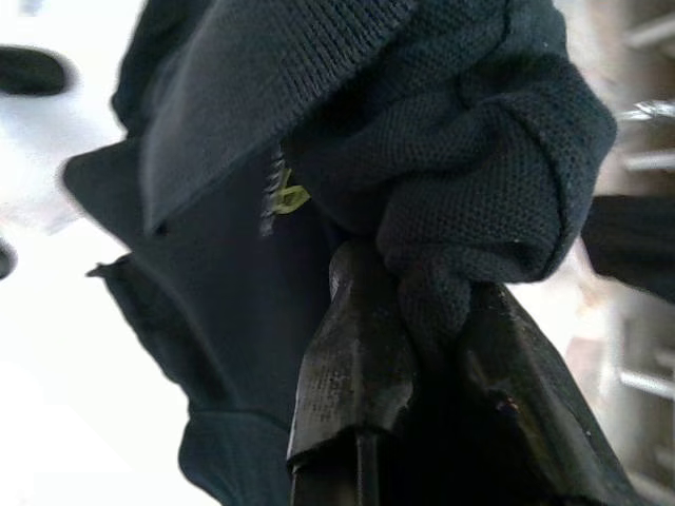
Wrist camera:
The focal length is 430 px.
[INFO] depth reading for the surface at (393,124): 70 mm
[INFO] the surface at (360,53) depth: 62 mm
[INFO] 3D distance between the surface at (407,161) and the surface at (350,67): 17 mm
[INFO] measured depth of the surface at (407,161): 68 mm
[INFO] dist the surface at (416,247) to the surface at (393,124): 21 mm
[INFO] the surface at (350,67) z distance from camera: 63 mm
